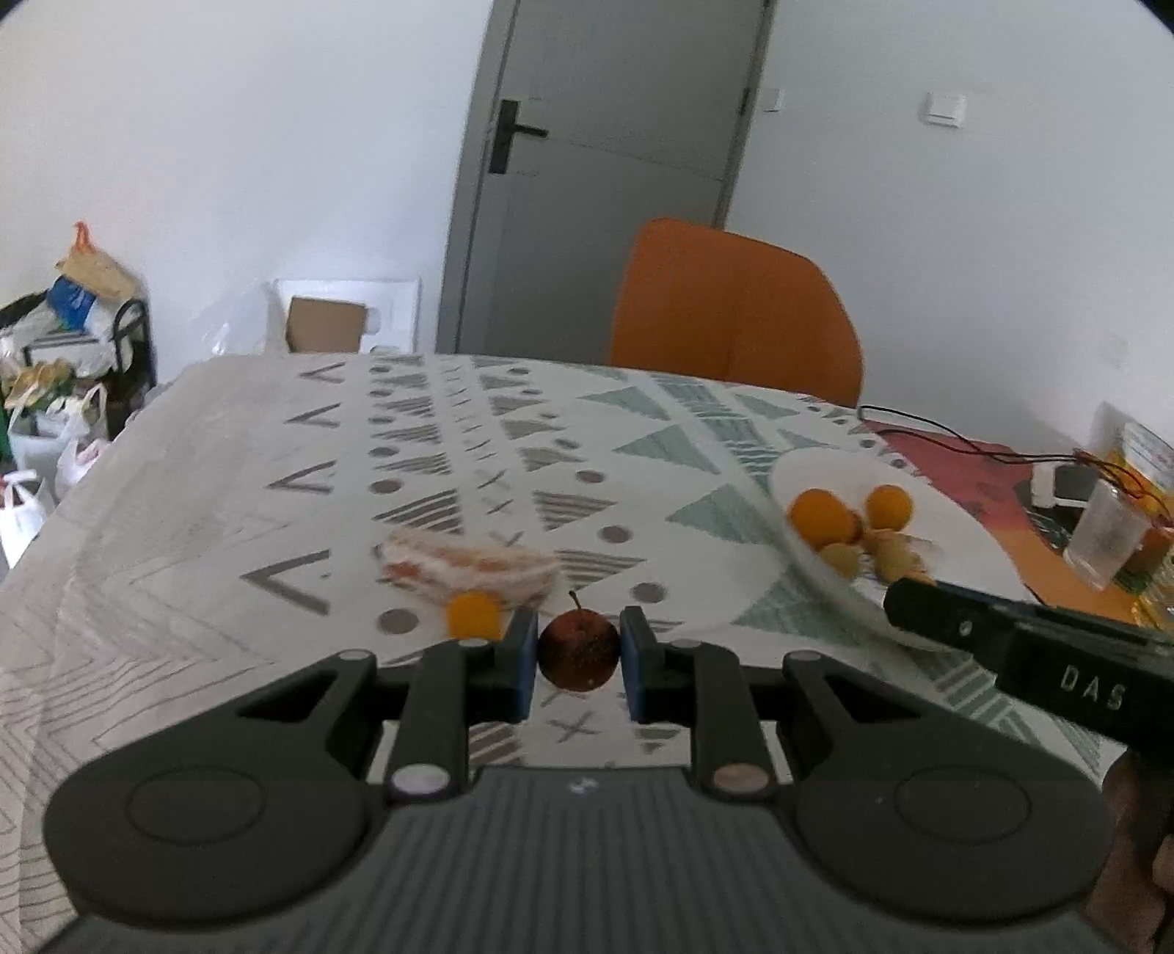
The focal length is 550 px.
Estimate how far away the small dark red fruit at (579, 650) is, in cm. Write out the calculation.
True size ≈ 2.1 cm
Opposite edges: (554, 684), (604, 617)
Apparent size = √((604 − 554)² + (684 − 617)²) = 84 px
Depth = focal length × true size ÷ apparent size = 550 × 2.1 ÷ 84 = 13.8 cm
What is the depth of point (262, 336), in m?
1.29
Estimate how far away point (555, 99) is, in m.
1.31
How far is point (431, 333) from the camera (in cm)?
162.7
